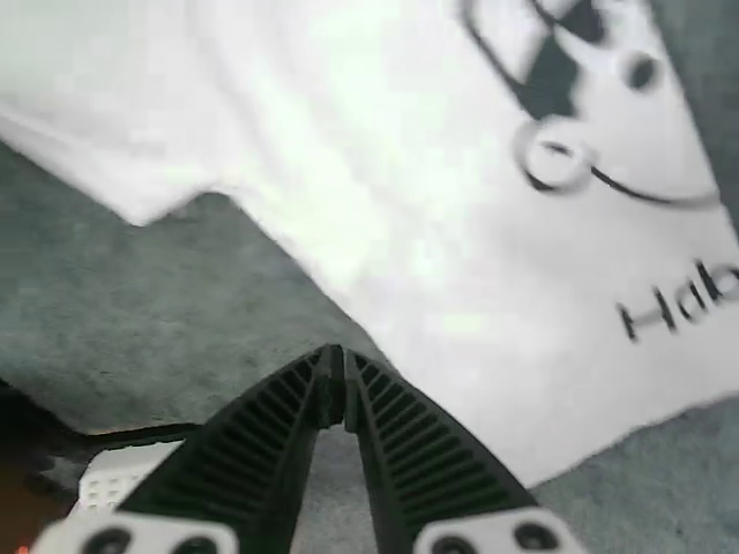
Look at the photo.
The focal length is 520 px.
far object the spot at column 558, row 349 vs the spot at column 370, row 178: The spot at column 558, row 349
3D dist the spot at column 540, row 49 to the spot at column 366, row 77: 2.3 inches
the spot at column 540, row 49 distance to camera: 6.7 inches
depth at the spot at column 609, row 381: 9.0 inches
